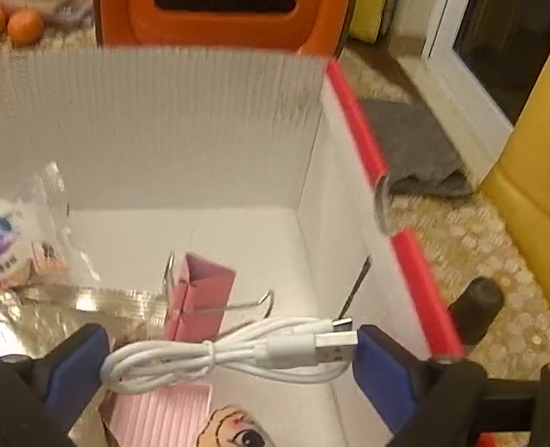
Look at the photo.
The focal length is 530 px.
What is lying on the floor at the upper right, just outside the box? It looks like a dark grey cloth or mat.
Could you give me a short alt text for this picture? A gripper holds a bundled white cable above an open white box containing a few small items.
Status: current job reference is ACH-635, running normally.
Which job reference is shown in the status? The job reference is ACH-635.
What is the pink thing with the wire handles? A binder clip
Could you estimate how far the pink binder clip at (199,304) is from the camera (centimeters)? Maybe 22.9 cm.
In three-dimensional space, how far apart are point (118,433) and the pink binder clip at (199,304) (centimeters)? I'd say 6.9 cm.
